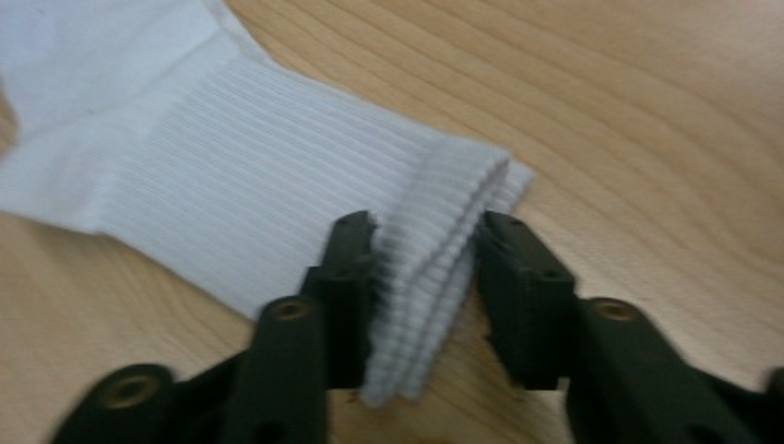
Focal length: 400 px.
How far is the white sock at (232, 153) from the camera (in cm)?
12.9
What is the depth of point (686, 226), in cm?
11.4
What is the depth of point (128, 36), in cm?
14.6
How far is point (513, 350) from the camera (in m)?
0.08
